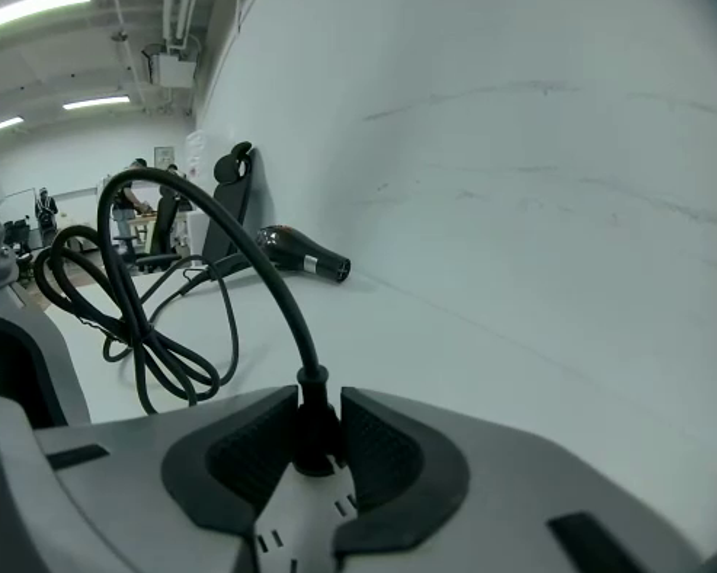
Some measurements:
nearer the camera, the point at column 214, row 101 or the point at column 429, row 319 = point at column 429, row 319
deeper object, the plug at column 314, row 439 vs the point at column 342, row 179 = point at column 342, row 179
